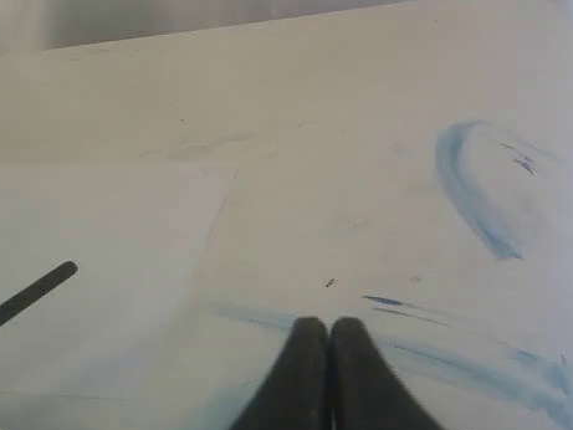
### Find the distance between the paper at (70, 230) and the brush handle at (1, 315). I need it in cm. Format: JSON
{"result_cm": 11.3}

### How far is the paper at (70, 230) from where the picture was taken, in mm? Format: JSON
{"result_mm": 434}

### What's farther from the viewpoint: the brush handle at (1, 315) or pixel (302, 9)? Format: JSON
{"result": "pixel (302, 9)"}

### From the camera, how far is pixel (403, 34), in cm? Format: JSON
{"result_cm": 62.8}

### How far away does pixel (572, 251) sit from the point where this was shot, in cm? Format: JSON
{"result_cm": 34.9}

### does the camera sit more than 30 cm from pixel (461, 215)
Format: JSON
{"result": true}

